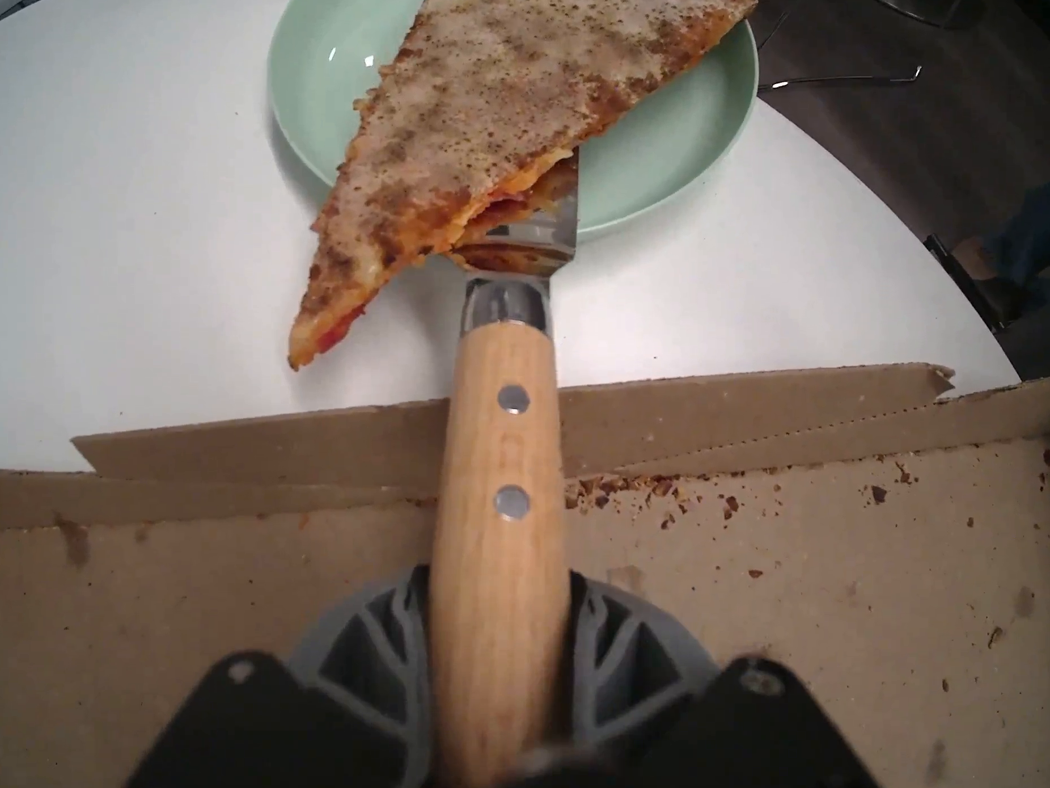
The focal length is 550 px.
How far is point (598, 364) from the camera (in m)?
0.18
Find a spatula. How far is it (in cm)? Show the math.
Position in the image: (500, 480)
Edge pixels: (442, 477), (562, 479)
Span in pixels = √((562 - 442)² + (479 - 477)²) = 120 px
Real span ≈ 2.6 cm
Depth = focal length × real span / span in pixels = 550 × 2.6 / 120 = 11.9 cm
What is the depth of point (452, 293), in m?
0.19
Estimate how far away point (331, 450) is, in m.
0.15
